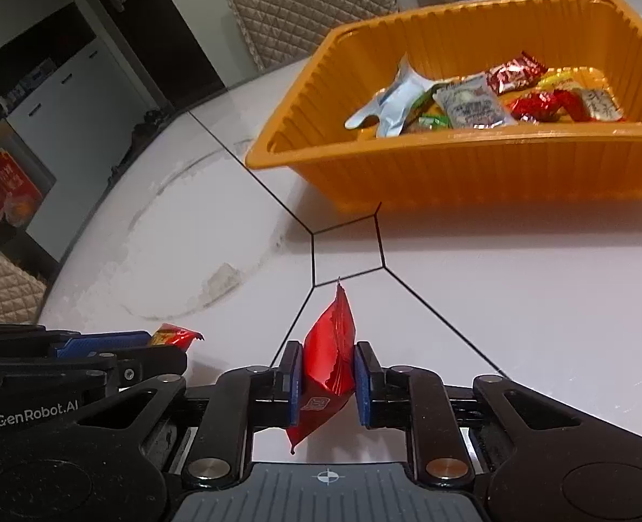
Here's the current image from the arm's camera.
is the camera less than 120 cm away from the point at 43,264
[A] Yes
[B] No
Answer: B
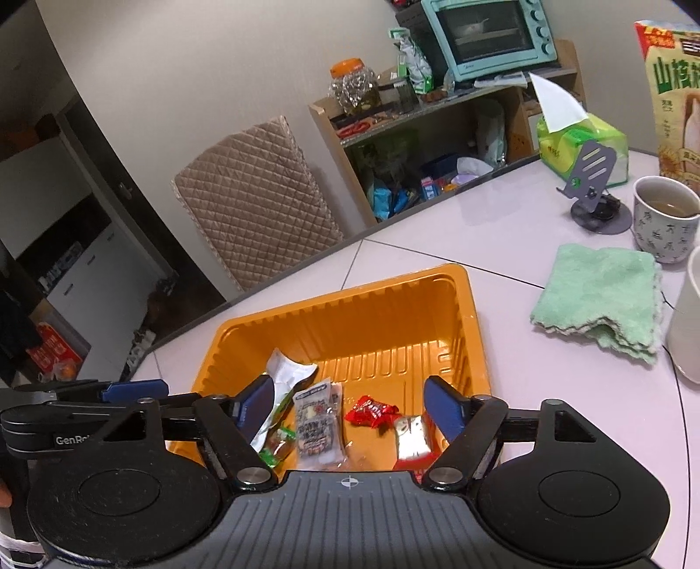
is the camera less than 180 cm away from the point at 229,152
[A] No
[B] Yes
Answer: B
